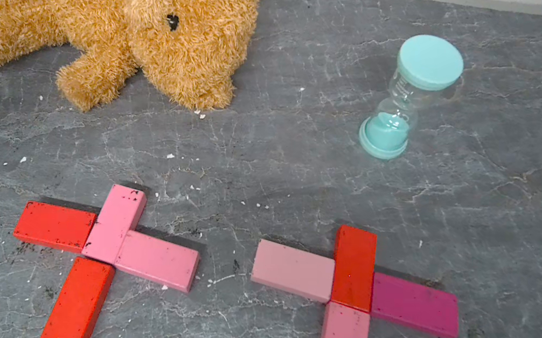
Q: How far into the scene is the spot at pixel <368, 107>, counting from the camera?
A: The spot at pixel <368, 107> sits 0.377 m from the camera.
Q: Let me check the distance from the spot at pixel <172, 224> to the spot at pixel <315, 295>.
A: The Euclidean distance from the spot at pixel <172, 224> to the spot at pixel <315, 295> measures 0.127 m.
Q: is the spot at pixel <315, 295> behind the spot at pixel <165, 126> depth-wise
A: No.
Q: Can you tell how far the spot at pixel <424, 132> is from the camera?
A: The camera is separated from the spot at pixel <424, 132> by 0.369 m.
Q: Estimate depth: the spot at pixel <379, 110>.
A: The camera's distance to the spot at pixel <379, 110> comes out to 0.334 m.
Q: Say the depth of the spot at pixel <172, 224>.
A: The depth of the spot at pixel <172, 224> is 0.299 m.
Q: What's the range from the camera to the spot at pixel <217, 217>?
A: From where the picture was taken, the spot at pixel <217, 217> is about 0.306 m away.
